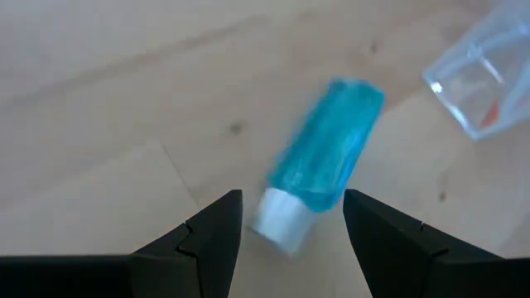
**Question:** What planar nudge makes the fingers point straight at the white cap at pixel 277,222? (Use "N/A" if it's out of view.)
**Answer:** 0.2 inches left and 0.5 inches down

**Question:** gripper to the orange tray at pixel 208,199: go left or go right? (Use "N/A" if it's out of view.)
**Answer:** N/A

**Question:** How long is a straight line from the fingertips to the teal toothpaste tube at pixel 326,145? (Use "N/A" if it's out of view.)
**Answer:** 1.2 inches

